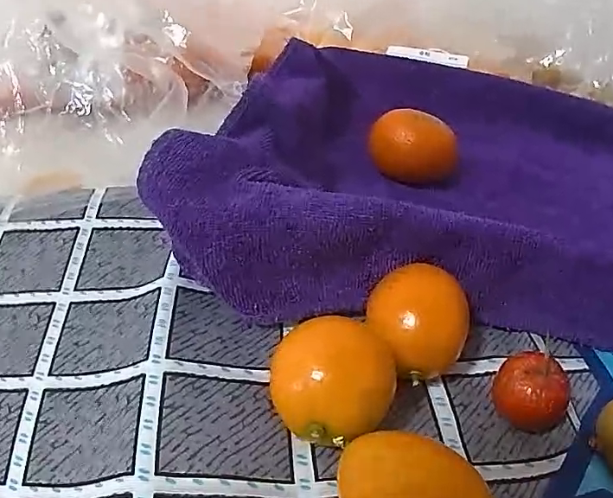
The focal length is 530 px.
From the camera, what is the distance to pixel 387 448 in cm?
10.5

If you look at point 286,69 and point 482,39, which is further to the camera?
point 482,39

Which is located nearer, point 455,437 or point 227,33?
point 455,437

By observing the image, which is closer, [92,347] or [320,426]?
[320,426]

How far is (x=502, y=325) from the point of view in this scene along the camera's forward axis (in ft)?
0.55

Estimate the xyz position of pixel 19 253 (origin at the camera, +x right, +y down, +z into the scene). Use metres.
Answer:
(-0.117, -0.005, 0.195)

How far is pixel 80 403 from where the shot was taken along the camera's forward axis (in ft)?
0.47

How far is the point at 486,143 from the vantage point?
295 millimetres

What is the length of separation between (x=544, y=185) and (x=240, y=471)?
0.21 m

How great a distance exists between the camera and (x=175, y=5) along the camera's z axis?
304 mm

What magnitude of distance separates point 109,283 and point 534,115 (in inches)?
10.47

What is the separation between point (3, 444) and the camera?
0.13 meters

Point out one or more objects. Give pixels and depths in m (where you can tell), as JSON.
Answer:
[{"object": "purple towel", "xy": [514, 215]}, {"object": "small red fruit", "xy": [532, 390], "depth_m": 0.131}]

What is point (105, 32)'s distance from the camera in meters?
0.29

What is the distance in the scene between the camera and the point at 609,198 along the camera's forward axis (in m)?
0.26

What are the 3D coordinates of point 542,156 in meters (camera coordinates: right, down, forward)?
(0.135, -0.061, 0.292)

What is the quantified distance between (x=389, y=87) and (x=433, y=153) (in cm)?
10.5

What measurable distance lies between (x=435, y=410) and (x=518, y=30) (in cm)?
33.9
